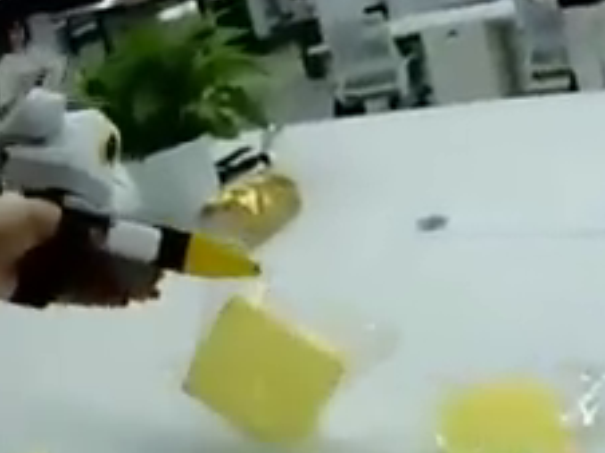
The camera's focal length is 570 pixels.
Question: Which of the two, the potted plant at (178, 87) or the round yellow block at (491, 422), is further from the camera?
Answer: the potted plant

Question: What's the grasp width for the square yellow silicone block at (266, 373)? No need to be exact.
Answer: approx. 3 inches

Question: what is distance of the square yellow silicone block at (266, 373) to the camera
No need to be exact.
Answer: approx. 14 inches

